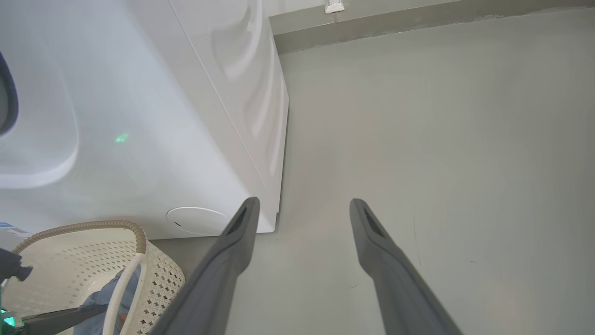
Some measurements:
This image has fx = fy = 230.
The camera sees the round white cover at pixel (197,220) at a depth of 0.333 metres.
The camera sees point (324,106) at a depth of 0.500 metres.
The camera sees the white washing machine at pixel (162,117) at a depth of 0.179 metres.
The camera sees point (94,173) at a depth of 0.246 metres.
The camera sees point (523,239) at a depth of 0.272 metres.
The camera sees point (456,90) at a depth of 0.439 metres.
